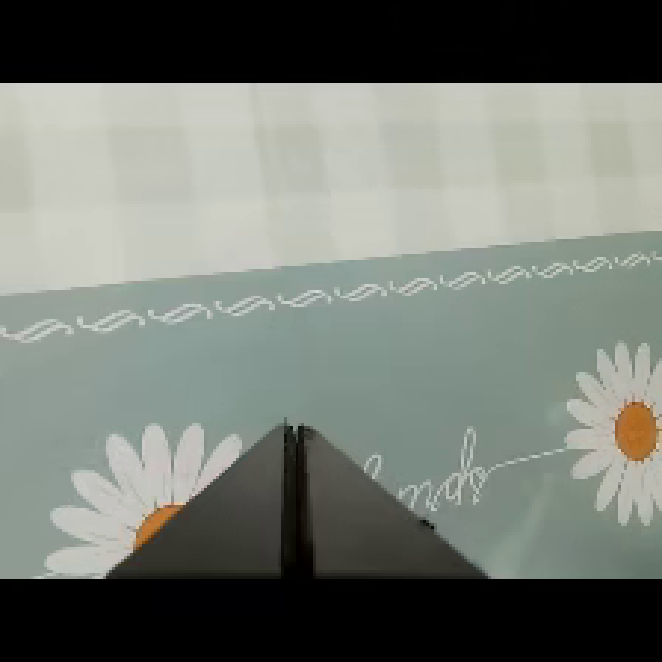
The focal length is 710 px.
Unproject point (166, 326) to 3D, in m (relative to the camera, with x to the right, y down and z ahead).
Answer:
(-0.072, -0.008, 0.361)

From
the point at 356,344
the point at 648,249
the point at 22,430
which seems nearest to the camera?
the point at 22,430

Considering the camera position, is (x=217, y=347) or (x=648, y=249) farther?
(x=648, y=249)

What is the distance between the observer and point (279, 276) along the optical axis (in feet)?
1.269

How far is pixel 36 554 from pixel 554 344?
325mm

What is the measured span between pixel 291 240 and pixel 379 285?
0.059m

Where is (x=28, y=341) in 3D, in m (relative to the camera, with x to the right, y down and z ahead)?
(-0.132, 0.000, 0.335)

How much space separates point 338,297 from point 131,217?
0.120 m

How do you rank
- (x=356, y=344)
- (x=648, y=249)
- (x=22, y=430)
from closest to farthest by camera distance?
(x=22, y=430), (x=356, y=344), (x=648, y=249)

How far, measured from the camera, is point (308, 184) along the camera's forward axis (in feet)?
1.300

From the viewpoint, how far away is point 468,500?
42.2 centimetres

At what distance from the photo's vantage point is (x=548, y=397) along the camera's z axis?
17.72 inches

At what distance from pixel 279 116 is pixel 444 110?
10.9 centimetres

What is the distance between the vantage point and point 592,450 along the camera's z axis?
46.0 cm

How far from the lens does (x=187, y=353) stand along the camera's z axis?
36.4cm

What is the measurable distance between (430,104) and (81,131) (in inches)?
8.10

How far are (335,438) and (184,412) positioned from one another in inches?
3.36

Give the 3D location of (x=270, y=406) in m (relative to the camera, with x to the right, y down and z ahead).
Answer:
(-0.020, 0.034, 0.379)

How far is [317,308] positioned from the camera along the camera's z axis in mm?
394

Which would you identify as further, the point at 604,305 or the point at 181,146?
the point at 604,305

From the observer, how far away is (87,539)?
337 mm

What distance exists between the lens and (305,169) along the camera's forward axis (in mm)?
396
